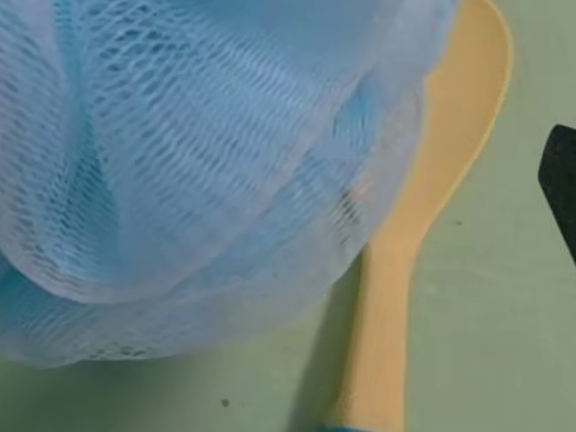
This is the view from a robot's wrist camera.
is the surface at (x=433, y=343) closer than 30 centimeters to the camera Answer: Yep.
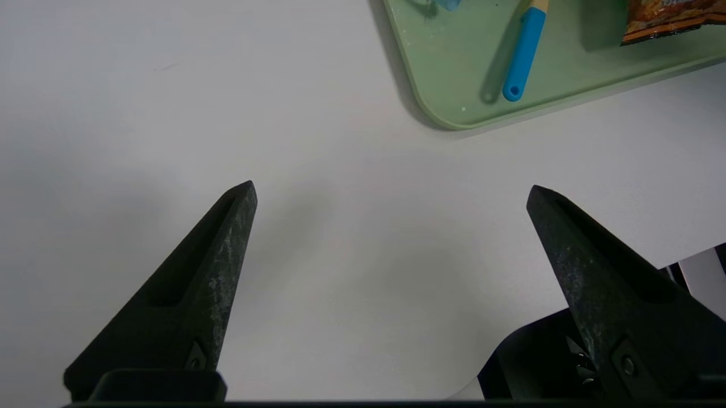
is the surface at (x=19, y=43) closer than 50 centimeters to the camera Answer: Yep.
